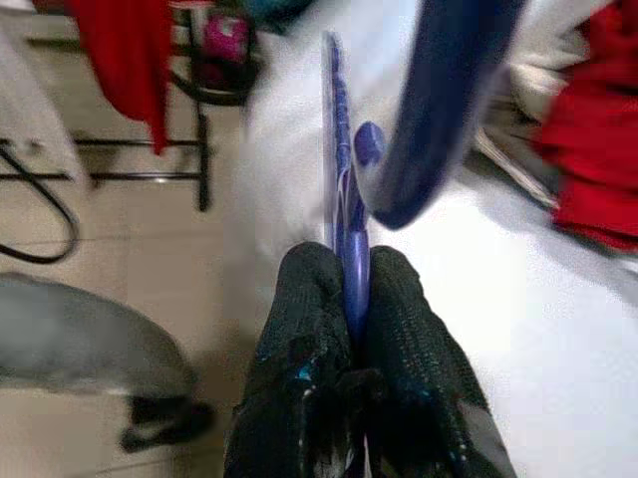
Q: Say whether pixel <349, 411> is located less than 10 centimeters from the camera that shot this.
A: yes
Q: What's the range from the camera to pixel <503, 178>?
A: 34.6 centimeters
Q: does pixel <502, 195> sit closer to the lens than pixel <458, 390> does
A: no
